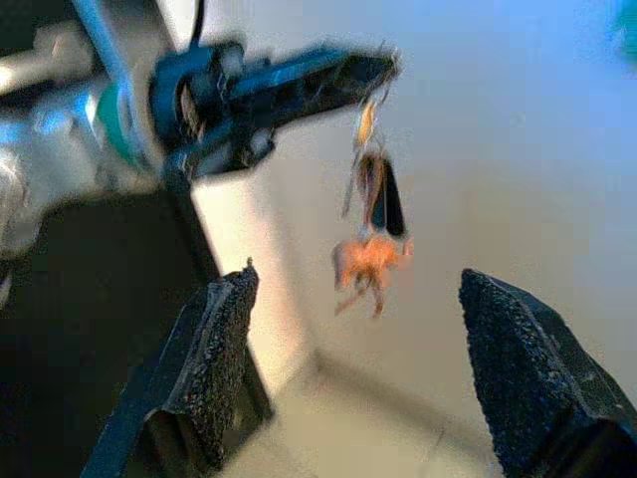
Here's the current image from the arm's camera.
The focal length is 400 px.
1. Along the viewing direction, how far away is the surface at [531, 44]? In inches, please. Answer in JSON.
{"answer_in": 16.4}
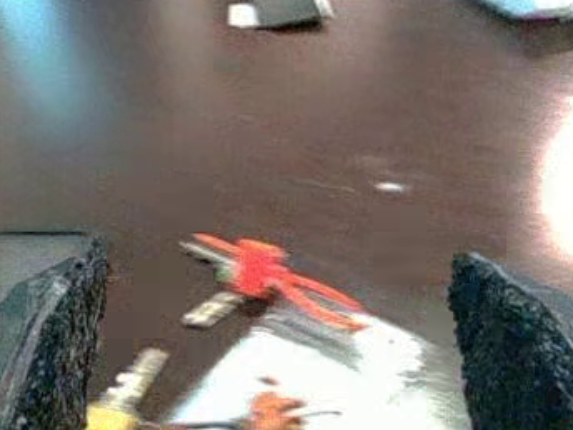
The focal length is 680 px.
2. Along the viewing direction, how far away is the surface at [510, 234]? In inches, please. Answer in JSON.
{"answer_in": 13.0}
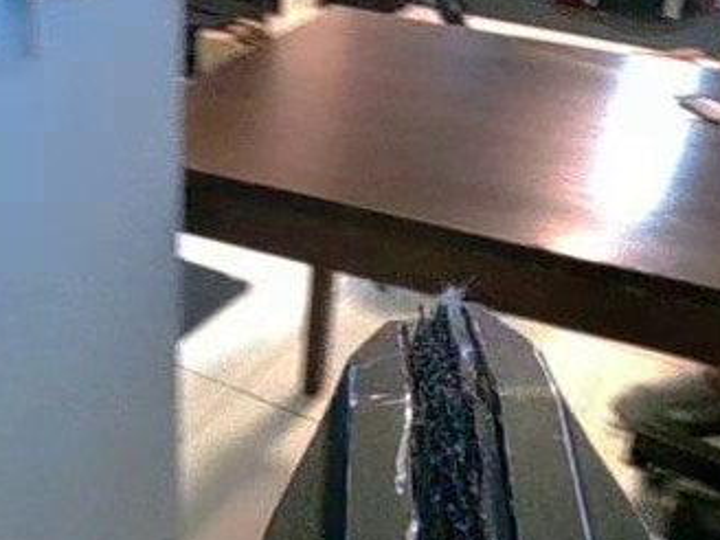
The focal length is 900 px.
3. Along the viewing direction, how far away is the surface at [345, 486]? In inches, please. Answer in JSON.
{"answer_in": 3.1}
